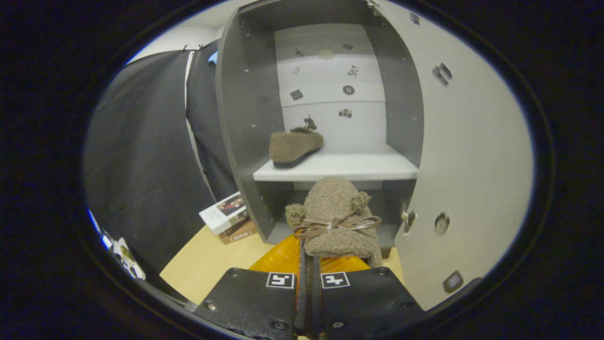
What's the range from the camera to the point at (425,114)?
a. 17.5 centimeters
b. 32.1 centimeters
c. 58.8 centimeters
a.
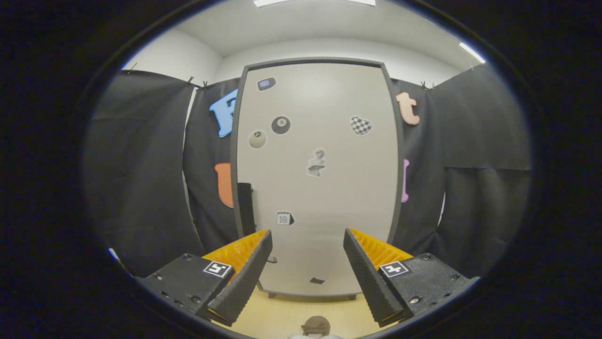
What's the range from the camera to the shoe cabinet at (329,188)?
a. 31.7 centimeters
b. 123.8 centimeters
c. 62.7 centimeters
d. 244.4 centimeters
a.
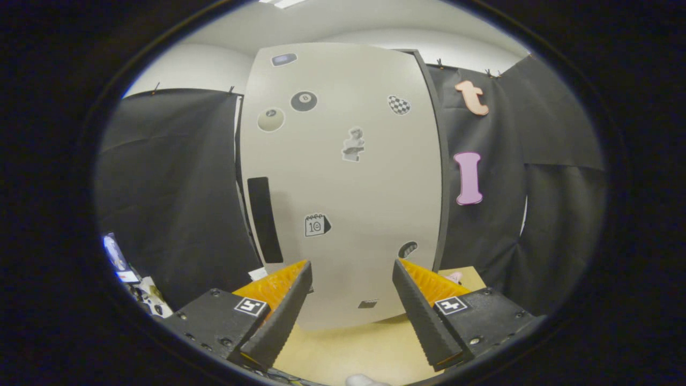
What's the range from the camera to the point at (216,143)?
a. 158.5 centimeters
b. 113.1 centimeters
c. 80.7 centimeters
c.
